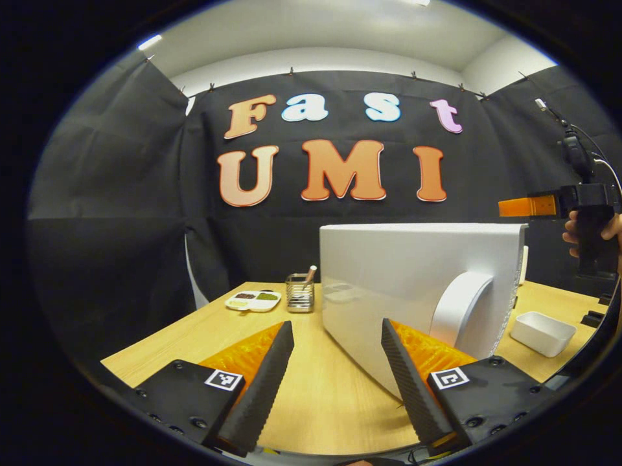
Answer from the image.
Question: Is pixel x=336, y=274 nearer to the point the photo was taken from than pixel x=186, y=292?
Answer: Yes.

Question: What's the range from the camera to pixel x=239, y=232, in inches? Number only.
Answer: 35.8

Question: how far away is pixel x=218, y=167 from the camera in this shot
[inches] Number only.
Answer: 36.2

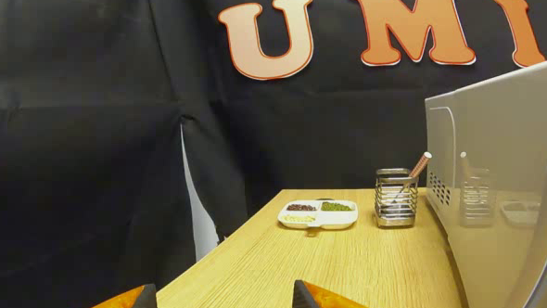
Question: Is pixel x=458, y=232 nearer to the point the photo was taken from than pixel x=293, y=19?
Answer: Yes.

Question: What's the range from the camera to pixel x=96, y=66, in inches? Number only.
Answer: 26.7

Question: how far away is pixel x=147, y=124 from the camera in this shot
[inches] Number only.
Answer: 33.4

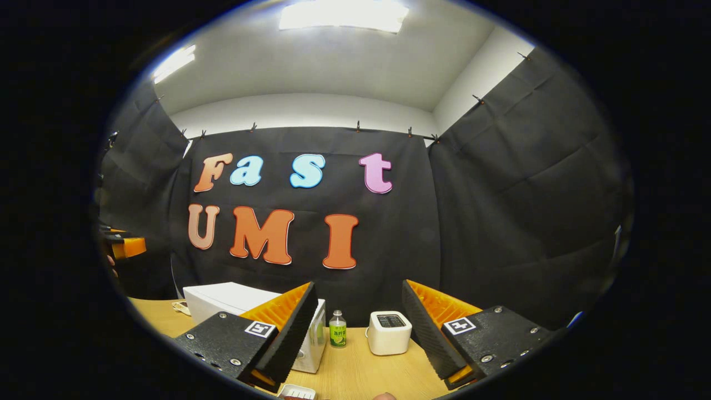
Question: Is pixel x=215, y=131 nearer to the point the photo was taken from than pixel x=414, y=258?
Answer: No.

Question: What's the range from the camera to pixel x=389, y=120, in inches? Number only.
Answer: 73.4

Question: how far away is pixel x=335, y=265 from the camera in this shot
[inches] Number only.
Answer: 32.4

